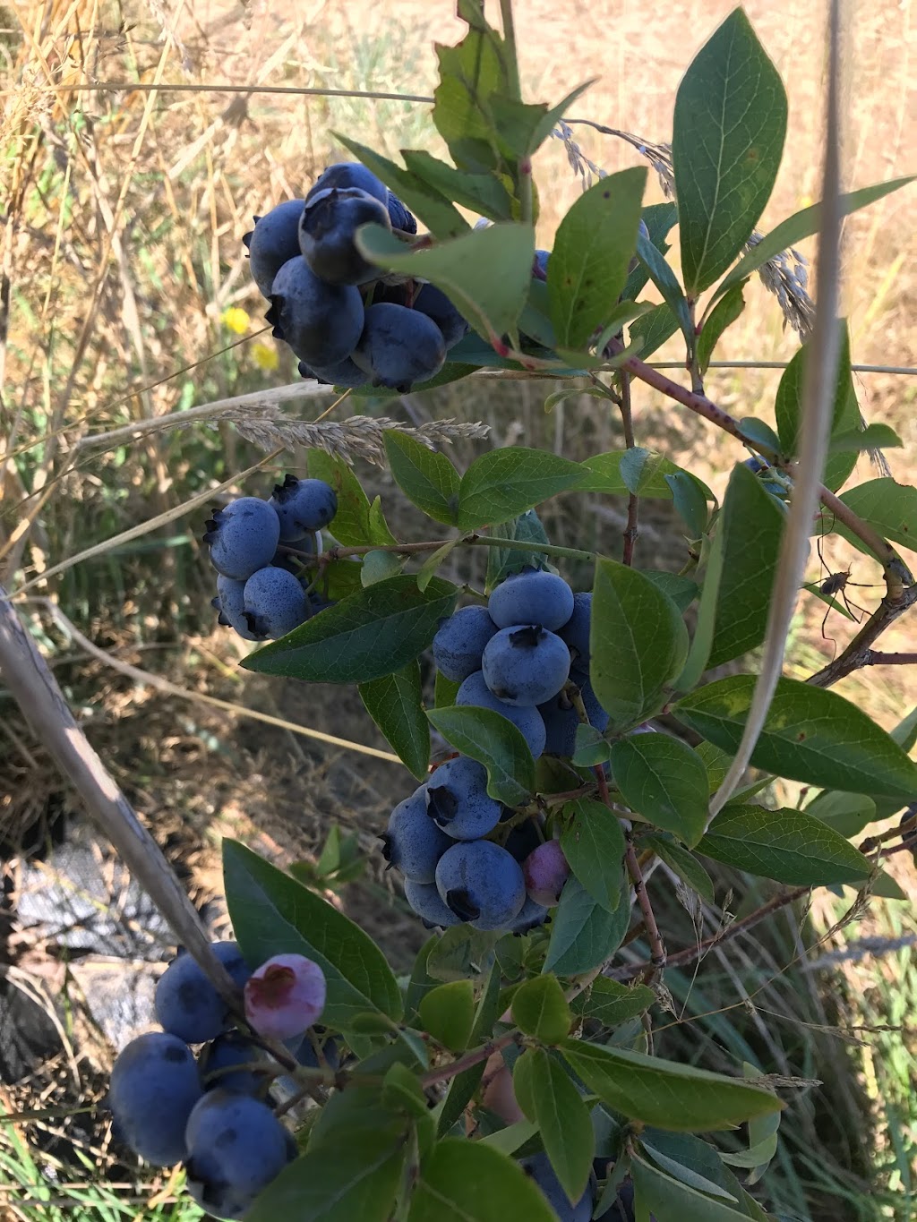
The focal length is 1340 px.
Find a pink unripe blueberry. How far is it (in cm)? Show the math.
Position in the image: (285, 996)
Endpoints: (258, 1033), (311, 960)
Apparent span = sqrt((311 - 258)^2 + (1033 - 960)^2) = 90 px
Real span: about 1.1 cm
Distance from the camera = focal length * real span / apparent span = 1340 * 1.1 / 90 = 16.4 cm
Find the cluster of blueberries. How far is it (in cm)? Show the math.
Position in the image: (458, 799)
Endpoints: (458, 923), (543, 571)
Apparent span = sqrt((543 - 458)^2 + (923 - 571)^2) = 362 px
Real span: about 5.2 cm
Distance from the camera = focal length * real span / apparent span = 1340 * 5.2 / 362 = 19.2 cm
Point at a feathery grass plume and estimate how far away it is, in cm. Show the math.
Position in the image: (342, 434)
Endpoints: (208, 422), (484, 436)
Apparent span = sqrt((484 - 208)^2 + (436 - 422)^2) = 276 px
Real span: about 5.0 cm
Distance from the camera = focal length * real span / apparent span = 1340 * 5.0 / 276 = 24.3 cm
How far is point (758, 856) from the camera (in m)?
0.198
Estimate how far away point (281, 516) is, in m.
0.209
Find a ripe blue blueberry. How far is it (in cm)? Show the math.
Position in the image: (154, 1097)
Endpoints: (153, 1162), (156, 1031)
Apparent span = sqrt((156 - 153)^2 + (1162 - 1031)^2) = 131 px
Real span: about 1.6 cm
Distance from the camera = focal length * real span / apparent span = 1340 * 1.6 / 131 = 16.4 cm
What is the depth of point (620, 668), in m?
0.177
